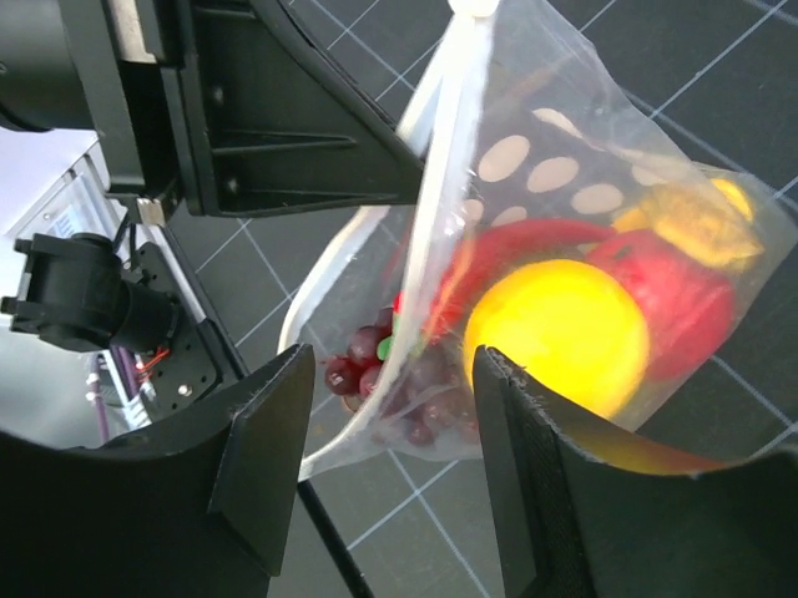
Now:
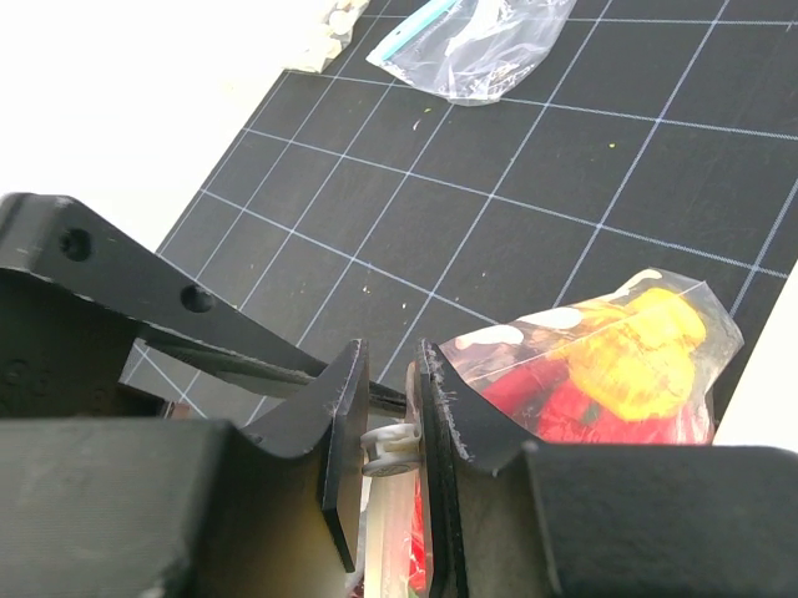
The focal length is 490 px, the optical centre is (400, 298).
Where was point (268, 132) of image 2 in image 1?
out of view
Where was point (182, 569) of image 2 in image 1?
on the gripper
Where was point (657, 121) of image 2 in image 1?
out of view
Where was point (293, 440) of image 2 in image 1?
on the gripper
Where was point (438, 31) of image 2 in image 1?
out of view
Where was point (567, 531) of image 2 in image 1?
on the gripper
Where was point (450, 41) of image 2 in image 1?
out of view
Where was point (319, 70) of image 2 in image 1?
out of view
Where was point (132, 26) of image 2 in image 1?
out of view
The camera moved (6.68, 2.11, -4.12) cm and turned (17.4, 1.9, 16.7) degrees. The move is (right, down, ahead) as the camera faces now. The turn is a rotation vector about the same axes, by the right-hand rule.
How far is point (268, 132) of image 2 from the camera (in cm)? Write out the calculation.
In image 1: out of view, so can't triangulate
Depth by eye ≈ 66.3 cm
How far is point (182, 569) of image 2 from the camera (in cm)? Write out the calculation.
In image 1: it moves with the camera, so can't triangulate
Depth by eye ≈ 2.9 cm
